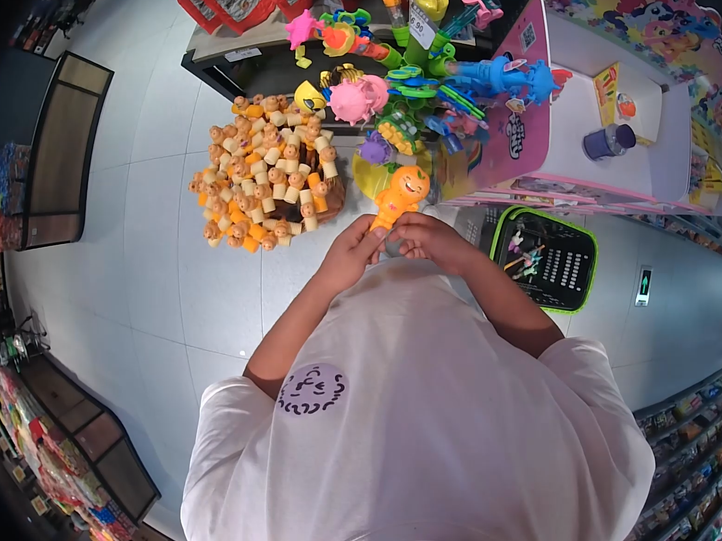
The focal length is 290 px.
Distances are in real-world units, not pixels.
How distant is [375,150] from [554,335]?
45.7 cm

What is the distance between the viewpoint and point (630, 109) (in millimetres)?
345

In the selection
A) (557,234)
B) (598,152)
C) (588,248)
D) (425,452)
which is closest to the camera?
(425,452)

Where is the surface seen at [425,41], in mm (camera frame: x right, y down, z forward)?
(69, -271, 251)

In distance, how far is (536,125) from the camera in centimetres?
34.4

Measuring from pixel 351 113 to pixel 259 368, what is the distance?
36.7cm

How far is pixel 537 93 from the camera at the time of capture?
248 mm

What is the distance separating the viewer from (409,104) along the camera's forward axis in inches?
17.91

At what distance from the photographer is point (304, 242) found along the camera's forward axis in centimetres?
135.0

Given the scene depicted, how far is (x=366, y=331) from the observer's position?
12.85 inches

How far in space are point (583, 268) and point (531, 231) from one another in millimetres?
349

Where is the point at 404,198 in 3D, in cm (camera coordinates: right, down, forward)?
(5.9, -9.9, 38.2)

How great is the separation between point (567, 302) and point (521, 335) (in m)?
0.923

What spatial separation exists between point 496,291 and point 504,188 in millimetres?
415

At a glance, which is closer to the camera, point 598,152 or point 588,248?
point 598,152

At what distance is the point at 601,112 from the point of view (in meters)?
0.387

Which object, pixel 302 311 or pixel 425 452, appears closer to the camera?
pixel 425 452

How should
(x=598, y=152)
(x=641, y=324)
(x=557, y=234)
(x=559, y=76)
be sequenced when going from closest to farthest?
(x=559, y=76) < (x=598, y=152) < (x=557, y=234) < (x=641, y=324)

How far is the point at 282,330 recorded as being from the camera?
408 millimetres

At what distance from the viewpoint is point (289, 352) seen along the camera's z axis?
396 mm

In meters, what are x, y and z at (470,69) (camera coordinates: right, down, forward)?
(0.151, -0.289, 0.312)

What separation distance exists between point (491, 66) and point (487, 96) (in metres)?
0.117
